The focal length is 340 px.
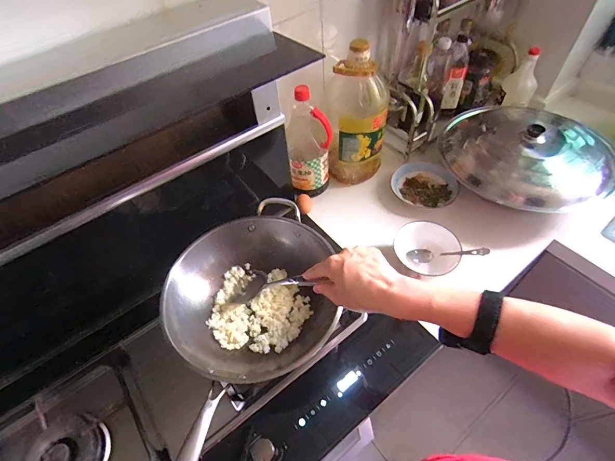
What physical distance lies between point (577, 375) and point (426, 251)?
0.439 metres

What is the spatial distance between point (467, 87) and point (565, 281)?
60.3 cm

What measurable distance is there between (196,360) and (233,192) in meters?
0.490

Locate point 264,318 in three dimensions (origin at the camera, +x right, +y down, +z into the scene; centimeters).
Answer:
(-8.4, 17.3, 66.7)

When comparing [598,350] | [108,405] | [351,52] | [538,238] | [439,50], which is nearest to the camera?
[598,350]

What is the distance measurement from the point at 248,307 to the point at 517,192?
655 mm

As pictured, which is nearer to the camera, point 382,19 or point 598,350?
point 598,350

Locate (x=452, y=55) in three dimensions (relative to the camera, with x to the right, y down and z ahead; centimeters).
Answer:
(39.0, -47.1, 91.0)

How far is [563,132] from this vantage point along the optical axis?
2.731 ft

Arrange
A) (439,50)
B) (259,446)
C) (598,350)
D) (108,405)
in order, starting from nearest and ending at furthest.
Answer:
(598,350) < (259,446) < (108,405) < (439,50)

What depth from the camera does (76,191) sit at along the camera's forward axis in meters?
0.827

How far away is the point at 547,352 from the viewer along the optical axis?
0.344 m

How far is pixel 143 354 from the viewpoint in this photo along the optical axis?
69.2 centimetres

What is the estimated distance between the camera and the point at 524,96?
1.021 meters

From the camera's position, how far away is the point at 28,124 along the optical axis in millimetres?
717

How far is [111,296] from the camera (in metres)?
0.880

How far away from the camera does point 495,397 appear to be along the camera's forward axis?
132.1cm

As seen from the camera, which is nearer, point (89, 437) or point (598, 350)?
point (598, 350)

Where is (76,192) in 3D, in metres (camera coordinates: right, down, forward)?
(-0.565, -0.093, 0.828)

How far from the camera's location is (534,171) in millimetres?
784

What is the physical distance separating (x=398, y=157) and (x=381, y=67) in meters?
0.248

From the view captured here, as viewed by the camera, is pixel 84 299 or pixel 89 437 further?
pixel 84 299

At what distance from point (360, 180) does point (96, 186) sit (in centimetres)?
68.1
